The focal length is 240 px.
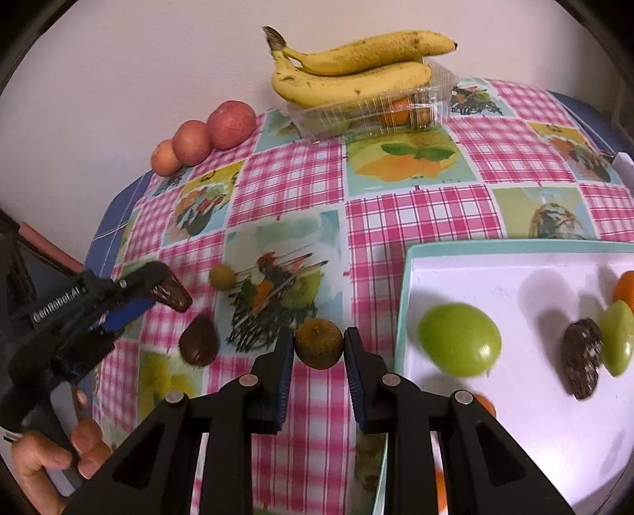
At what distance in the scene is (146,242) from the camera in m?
0.301

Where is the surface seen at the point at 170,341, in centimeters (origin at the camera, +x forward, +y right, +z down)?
(21.2, -15.0, 7.2)

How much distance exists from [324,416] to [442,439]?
97 mm

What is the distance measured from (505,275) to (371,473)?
0.160 meters

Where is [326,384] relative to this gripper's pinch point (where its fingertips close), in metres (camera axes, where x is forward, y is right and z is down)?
(0.021, 0.006, 0.038)

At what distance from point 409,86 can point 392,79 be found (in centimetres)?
1.9

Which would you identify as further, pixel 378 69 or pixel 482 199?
pixel 378 69

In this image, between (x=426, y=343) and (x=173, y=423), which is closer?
(x=173, y=423)

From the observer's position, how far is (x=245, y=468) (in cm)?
4.3

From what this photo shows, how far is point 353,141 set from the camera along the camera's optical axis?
0.233 m

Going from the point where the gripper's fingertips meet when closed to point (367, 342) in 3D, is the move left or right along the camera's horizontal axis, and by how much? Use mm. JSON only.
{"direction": "right", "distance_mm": 33}

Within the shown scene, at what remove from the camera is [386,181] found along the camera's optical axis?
0.191 m

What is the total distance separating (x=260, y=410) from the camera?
0.222 ft

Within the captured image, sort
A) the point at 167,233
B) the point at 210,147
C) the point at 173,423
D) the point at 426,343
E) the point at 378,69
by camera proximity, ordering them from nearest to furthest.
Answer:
the point at 173,423
the point at 426,343
the point at 378,69
the point at 167,233
the point at 210,147

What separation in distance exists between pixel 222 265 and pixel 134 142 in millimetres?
475

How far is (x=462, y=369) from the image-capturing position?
0.101 meters

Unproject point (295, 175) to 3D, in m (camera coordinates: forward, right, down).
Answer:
(0.233, -0.021, -0.098)

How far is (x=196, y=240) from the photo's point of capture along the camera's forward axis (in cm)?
25.2

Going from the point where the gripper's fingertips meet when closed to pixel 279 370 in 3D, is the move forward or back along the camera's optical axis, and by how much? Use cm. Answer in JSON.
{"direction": "back", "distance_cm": 4.3}

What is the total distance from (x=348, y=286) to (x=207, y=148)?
0.329 metres

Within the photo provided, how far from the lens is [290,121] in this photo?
0.997 feet

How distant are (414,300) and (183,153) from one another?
1.260 ft

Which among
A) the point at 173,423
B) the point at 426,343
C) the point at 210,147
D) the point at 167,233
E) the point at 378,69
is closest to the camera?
the point at 173,423

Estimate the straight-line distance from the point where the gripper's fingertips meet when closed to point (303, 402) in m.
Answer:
0.057

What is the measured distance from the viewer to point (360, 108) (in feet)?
0.629

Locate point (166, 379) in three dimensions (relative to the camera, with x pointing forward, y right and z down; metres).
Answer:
(0.195, -0.151, 0.108)
